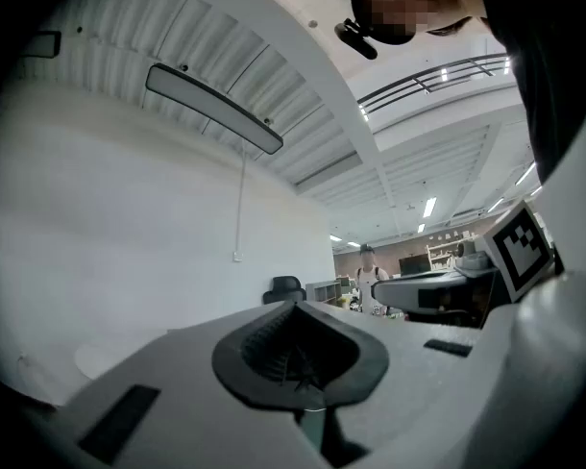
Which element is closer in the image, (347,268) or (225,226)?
(225,226)

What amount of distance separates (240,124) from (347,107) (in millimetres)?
911

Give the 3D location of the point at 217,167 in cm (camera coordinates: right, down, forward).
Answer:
(-80.7, -70.9, 136.3)

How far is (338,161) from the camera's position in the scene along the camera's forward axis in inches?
78.70

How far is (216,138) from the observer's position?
4.597ft

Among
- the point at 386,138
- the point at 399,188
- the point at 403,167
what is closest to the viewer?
the point at 386,138

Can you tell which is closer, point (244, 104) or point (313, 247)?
point (244, 104)

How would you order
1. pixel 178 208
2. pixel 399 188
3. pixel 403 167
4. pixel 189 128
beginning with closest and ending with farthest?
pixel 178 208 → pixel 189 128 → pixel 403 167 → pixel 399 188

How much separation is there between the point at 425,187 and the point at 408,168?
1.165 meters

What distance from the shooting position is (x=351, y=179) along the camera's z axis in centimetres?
240.5

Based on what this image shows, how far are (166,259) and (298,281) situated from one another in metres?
1.298

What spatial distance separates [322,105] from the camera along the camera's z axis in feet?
3.743

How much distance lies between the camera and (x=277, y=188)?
207.1 cm

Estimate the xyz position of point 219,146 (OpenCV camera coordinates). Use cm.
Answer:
(-86.1, -102.1, 142.8)

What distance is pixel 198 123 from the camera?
3.774ft

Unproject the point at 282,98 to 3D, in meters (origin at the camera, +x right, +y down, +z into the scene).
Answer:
(-0.101, -1.282, 1.055)

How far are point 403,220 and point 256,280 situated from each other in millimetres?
5156

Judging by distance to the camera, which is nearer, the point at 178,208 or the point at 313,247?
the point at 178,208

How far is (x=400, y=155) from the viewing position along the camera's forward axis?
1.469m

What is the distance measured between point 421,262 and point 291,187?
230.01 inches

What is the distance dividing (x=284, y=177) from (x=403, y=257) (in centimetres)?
581.1

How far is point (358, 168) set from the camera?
1.840 meters

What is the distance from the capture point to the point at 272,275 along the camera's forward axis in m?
1.588
